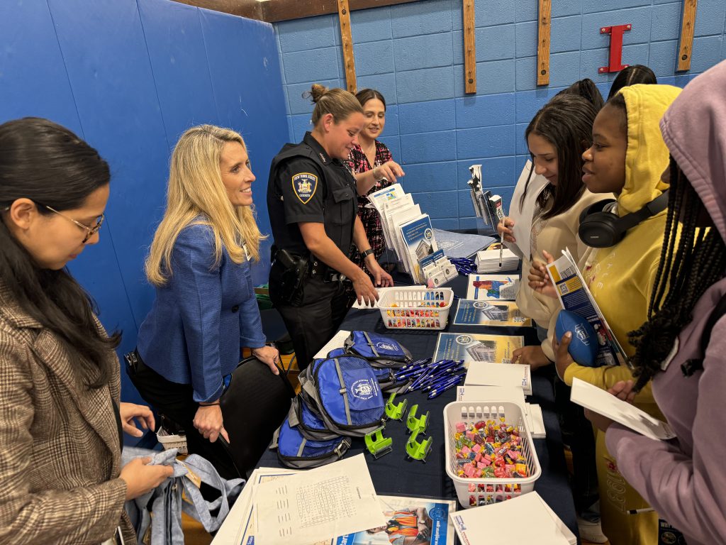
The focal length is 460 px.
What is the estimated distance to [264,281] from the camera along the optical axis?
3781 mm

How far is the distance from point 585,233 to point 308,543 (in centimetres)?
104

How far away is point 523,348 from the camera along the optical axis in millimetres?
1605

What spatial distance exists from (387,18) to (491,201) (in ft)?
7.49

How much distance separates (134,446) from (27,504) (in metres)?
1.78

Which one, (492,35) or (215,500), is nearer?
(215,500)

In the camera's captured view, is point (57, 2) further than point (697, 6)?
No

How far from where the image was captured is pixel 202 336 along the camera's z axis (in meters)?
1.53

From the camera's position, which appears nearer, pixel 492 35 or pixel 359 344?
pixel 359 344

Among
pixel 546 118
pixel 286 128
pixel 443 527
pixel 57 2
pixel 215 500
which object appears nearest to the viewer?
pixel 443 527

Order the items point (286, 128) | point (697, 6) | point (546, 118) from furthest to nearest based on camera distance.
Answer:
point (286, 128), point (697, 6), point (546, 118)

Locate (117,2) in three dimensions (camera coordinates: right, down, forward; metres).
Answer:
(-1.27, -1.39, 2.35)

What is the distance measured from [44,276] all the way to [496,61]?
372 centimetres

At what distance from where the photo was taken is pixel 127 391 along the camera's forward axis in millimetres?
2334

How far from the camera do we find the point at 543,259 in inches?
66.6

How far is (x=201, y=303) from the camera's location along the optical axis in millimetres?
1504

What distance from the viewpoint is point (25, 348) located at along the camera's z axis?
846 mm

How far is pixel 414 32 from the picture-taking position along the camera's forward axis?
149 inches

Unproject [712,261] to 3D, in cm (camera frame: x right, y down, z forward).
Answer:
(57, -2, 74)

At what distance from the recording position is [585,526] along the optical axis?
1.47m

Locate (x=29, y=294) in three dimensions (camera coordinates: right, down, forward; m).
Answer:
(-0.65, 0.04, 0.88)

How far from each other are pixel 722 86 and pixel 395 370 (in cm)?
125

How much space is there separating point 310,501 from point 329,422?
0.24m
